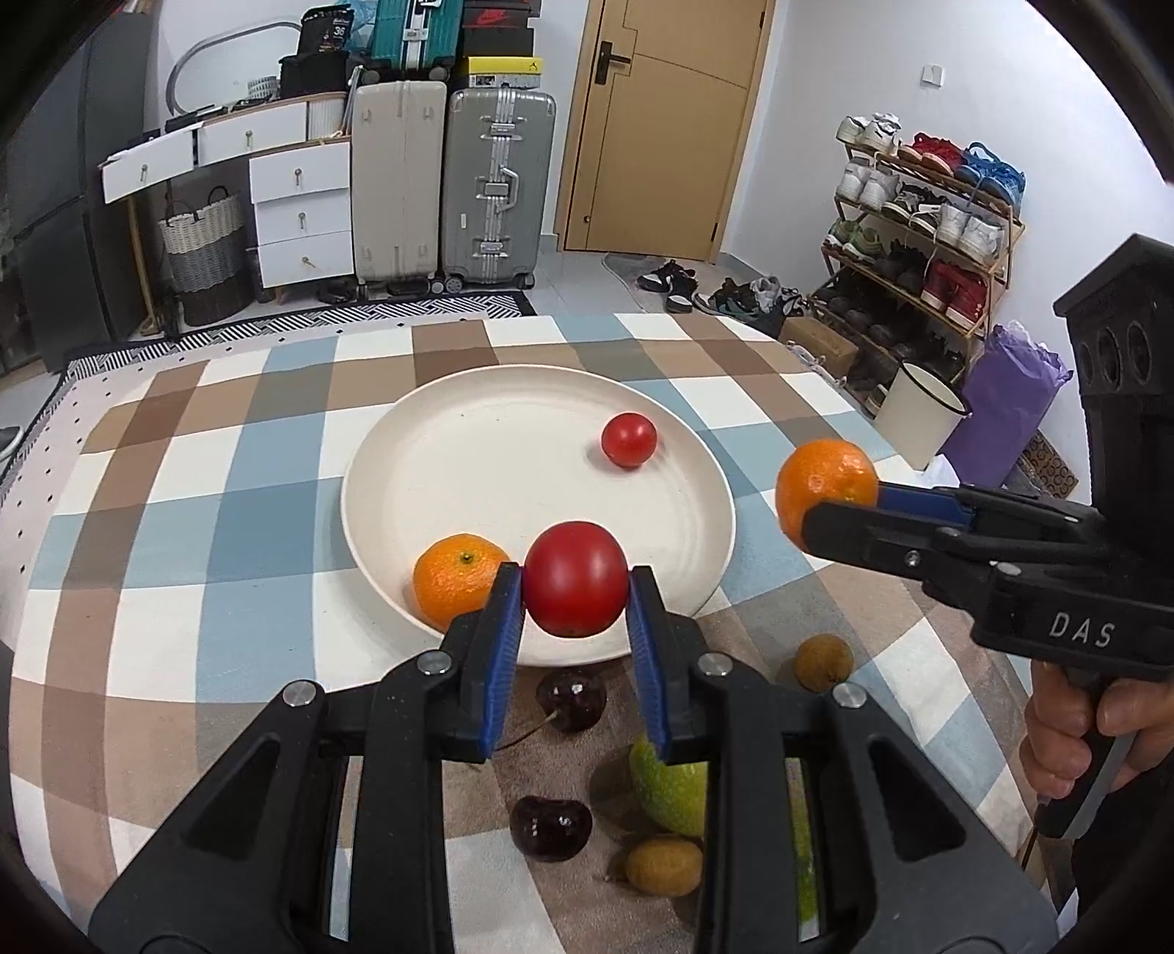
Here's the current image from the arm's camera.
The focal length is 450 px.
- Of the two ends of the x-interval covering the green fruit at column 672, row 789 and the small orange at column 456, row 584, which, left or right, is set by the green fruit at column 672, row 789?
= right
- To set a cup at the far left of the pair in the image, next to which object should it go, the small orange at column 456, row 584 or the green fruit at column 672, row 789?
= the small orange
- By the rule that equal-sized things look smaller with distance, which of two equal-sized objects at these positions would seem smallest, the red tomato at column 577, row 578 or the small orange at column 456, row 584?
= the small orange
